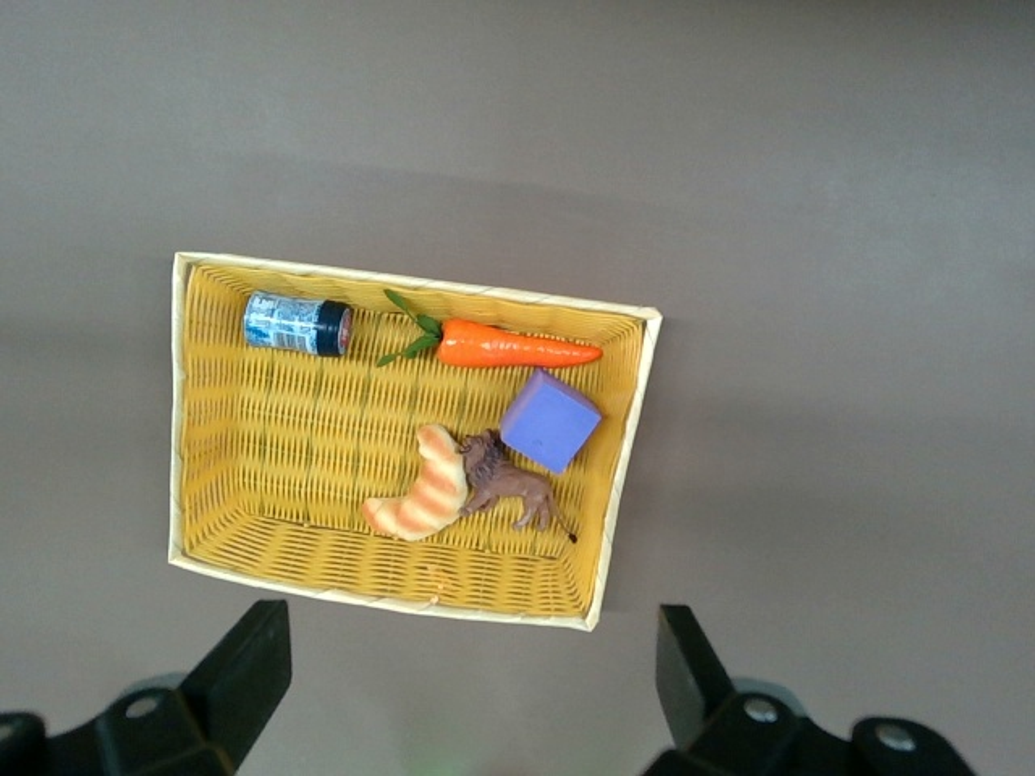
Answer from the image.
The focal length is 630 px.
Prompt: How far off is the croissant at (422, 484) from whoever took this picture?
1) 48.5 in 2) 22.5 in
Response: 2

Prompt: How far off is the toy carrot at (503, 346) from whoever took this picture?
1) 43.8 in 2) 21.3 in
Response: 2

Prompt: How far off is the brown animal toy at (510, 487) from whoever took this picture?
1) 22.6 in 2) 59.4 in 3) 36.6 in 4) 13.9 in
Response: 1

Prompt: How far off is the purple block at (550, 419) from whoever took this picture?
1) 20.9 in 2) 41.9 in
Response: 1

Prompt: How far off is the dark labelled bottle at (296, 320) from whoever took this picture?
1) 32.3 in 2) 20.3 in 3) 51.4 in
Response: 2

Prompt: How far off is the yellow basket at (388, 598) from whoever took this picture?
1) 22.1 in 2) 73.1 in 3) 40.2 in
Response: 1

